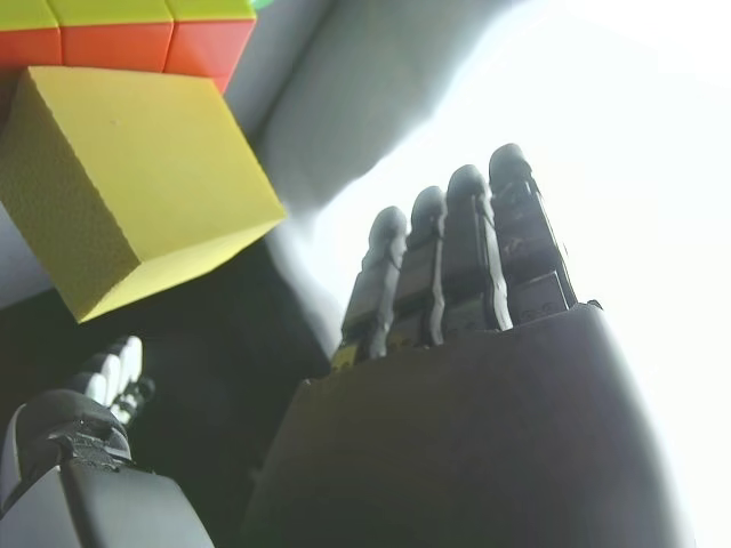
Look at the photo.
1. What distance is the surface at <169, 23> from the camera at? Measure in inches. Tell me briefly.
It's 4 in away.
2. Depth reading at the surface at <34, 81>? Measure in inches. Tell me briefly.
It's roughly 4 in from the lens.
